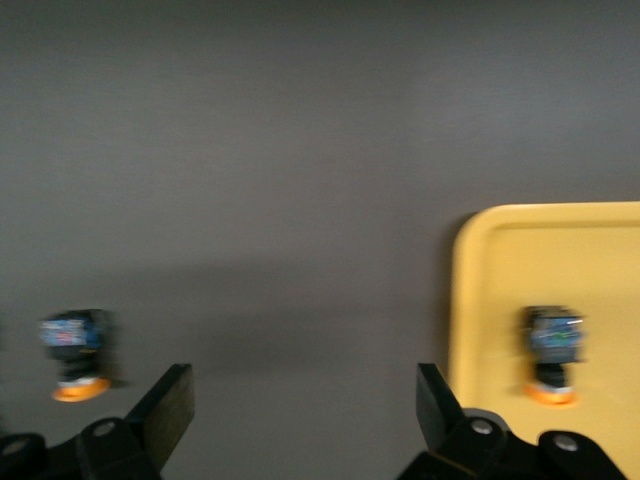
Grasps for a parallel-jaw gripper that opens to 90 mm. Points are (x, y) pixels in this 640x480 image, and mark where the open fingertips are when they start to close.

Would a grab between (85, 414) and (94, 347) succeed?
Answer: No

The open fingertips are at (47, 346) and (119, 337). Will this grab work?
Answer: Yes

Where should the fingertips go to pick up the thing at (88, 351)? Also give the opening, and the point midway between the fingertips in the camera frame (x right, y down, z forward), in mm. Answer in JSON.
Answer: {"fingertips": [[54, 380], [126, 382]], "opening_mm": 75, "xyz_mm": [-229, 138, 377]}

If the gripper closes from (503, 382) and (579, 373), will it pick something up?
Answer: Yes

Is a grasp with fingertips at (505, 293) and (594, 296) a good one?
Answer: No

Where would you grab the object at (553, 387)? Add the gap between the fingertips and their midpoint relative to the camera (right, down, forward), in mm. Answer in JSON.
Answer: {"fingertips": [[505, 350], [583, 349]], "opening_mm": 66, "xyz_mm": [193, 94, 335]}

